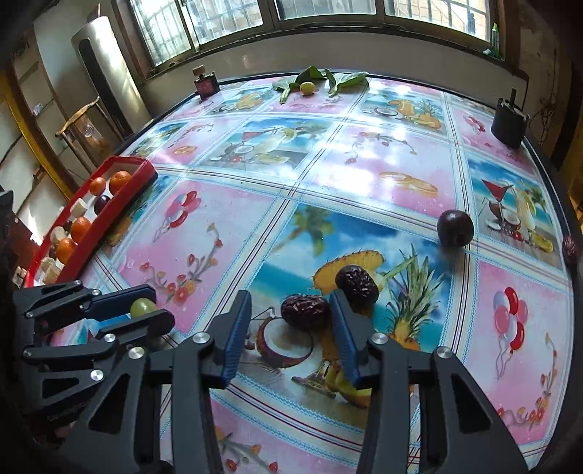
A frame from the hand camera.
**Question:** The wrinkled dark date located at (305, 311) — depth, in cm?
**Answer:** approximately 11.4 cm

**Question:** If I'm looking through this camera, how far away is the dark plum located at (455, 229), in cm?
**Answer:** approximately 11.6 cm

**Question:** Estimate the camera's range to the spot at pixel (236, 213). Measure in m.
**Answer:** approximately 0.184 m

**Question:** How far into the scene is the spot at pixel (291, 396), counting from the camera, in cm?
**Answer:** approximately 10.0 cm

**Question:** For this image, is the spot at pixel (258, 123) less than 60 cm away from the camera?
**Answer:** yes

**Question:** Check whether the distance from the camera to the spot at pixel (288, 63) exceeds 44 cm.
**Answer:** yes

